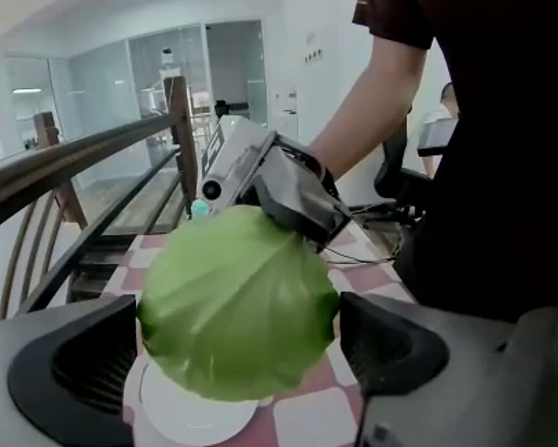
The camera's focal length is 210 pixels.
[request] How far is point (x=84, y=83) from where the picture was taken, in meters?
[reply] 2.239 m.
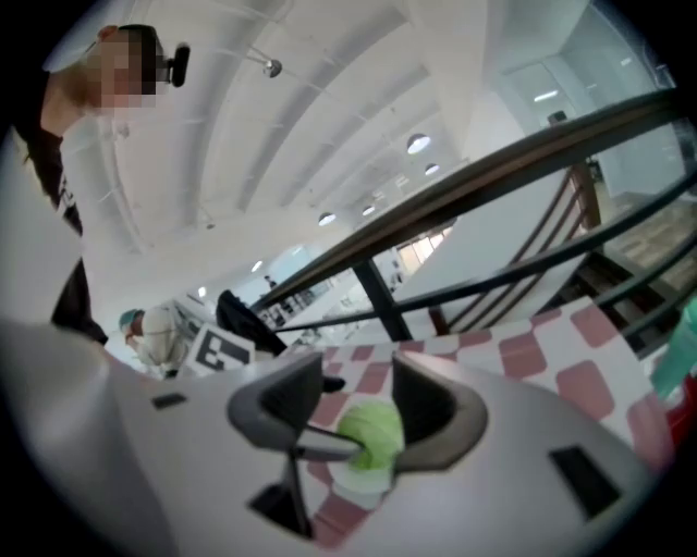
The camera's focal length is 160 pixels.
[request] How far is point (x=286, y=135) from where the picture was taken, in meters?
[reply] 2.669 m.
